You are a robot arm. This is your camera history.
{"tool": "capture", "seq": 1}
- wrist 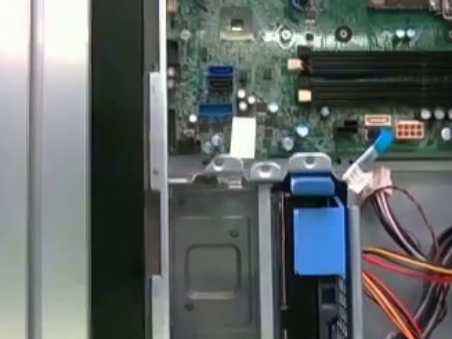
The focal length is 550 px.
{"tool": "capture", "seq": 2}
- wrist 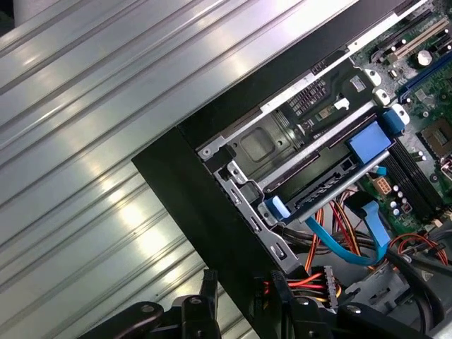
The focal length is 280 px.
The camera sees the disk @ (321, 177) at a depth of 20.0 centimeters.
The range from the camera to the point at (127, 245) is 33.9 centimeters.
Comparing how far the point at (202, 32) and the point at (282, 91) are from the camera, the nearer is the point at (282, 91).
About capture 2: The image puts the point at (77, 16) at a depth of 34.9 centimeters.
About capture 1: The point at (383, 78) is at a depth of 35.4 centimeters.
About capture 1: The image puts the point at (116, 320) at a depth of 20.0 centimeters.
